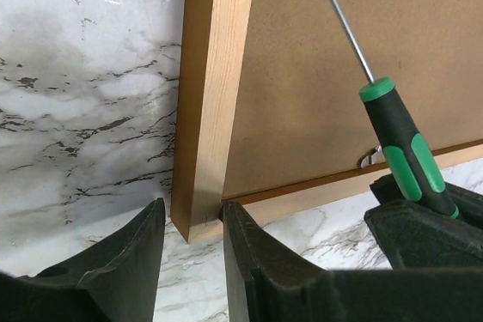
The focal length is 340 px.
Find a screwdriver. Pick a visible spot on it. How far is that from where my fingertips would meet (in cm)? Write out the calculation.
Where the fingertips would meet: at (195, 209), depth: about 14.9 cm
Screwdriver: at (412, 165), depth: about 10.2 cm
Forward = object depth - fingertip depth = 10.2 - 14.9 = -4.7 cm
Right of the fingertips: about 6.8 cm
Down from the fingertips: about -1.9 cm
Distance = sqrt(forward^2 + right^2 + down^2) = sqrt((-4.7)^2 + 6.8^2 + (-1.9)^2) = 8.5 cm
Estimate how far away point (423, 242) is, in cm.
10.3
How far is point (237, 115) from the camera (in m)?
0.143
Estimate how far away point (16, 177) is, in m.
0.120
